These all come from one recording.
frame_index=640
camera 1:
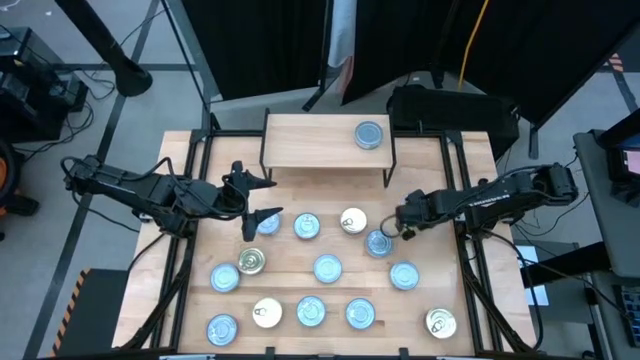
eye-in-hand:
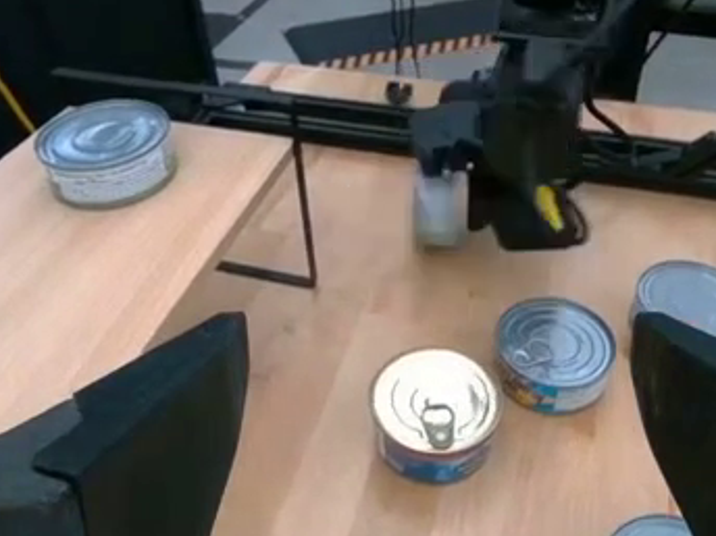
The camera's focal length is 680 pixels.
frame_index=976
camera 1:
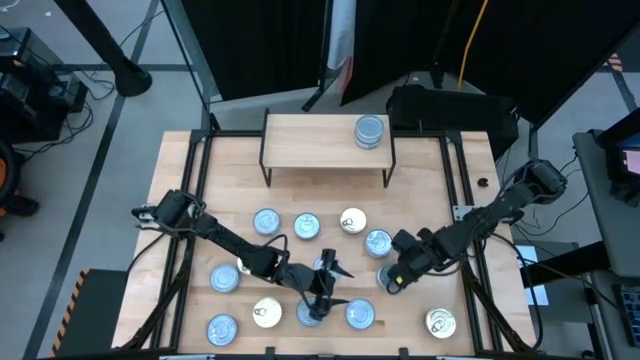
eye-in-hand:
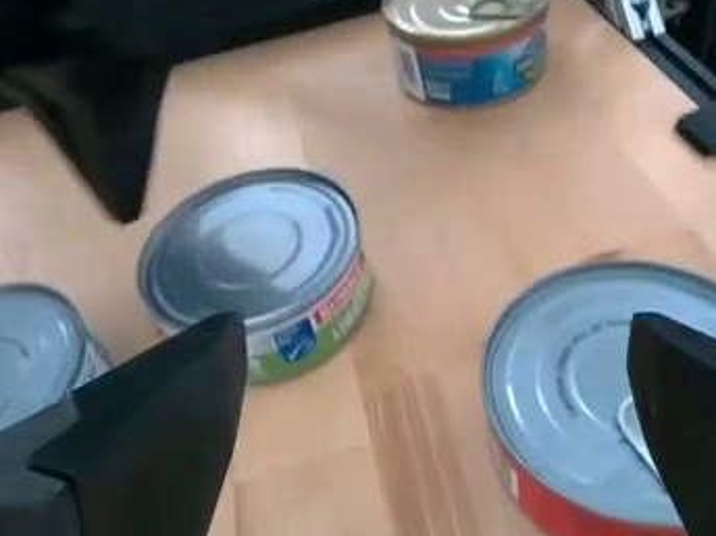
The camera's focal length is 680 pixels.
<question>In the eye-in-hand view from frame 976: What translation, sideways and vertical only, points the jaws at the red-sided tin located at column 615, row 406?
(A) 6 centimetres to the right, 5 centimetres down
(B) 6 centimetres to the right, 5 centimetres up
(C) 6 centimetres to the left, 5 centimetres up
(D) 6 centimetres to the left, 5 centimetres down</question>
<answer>(A) 6 centimetres to the right, 5 centimetres down</answer>
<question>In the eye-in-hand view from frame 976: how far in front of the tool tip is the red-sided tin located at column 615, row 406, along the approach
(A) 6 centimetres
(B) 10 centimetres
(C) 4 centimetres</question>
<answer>(A) 6 centimetres</answer>
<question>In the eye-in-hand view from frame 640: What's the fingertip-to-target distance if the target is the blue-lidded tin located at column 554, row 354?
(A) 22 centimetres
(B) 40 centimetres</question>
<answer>(B) 40 centimetres</answer>
